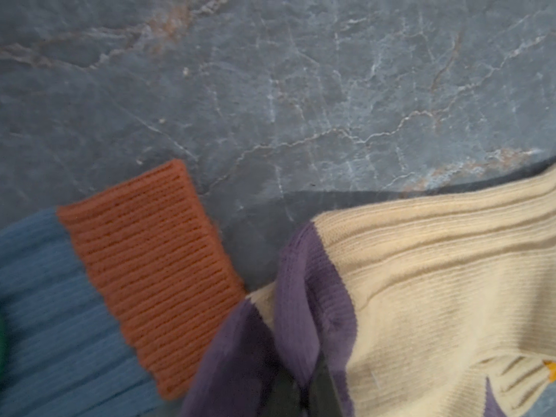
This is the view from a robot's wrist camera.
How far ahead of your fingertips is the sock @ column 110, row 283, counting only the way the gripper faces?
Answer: 0.006 m
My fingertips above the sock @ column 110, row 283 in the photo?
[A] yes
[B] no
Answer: B
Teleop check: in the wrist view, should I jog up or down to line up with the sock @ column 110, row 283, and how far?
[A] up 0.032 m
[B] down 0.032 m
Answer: A
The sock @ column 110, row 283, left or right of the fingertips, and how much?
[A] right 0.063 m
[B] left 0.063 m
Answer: B
